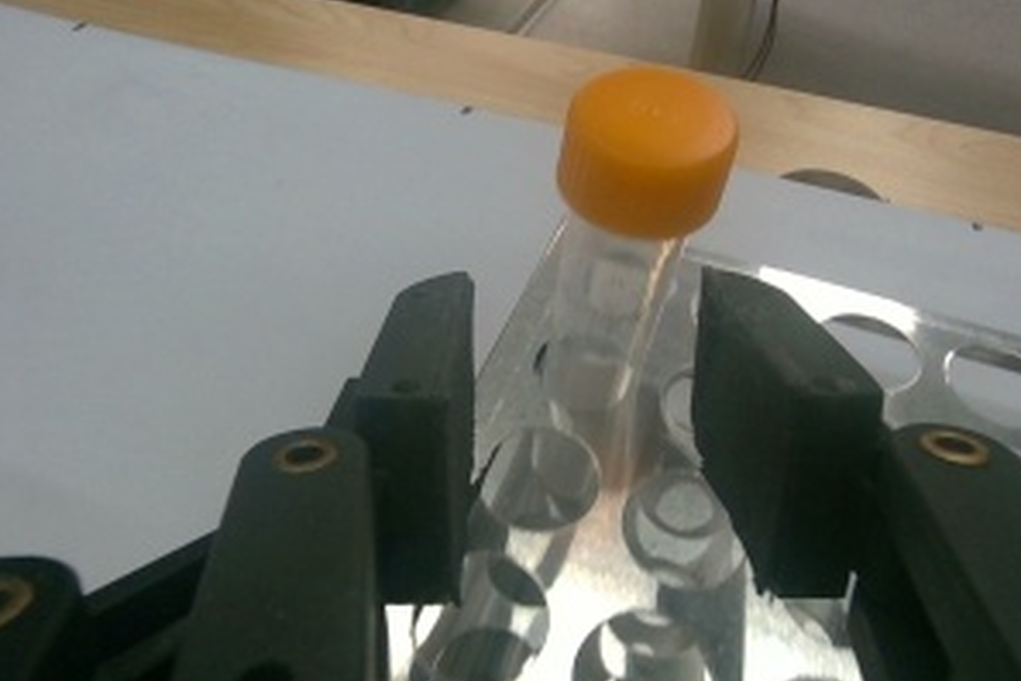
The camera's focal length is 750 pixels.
### Can you tell whether the orange cap is broader than 1.6 inches? Answer yes or no.
no

### How far away from the viewer does the orange cap sit? Round it. Answer in a sentence.
It's 3 inches away.

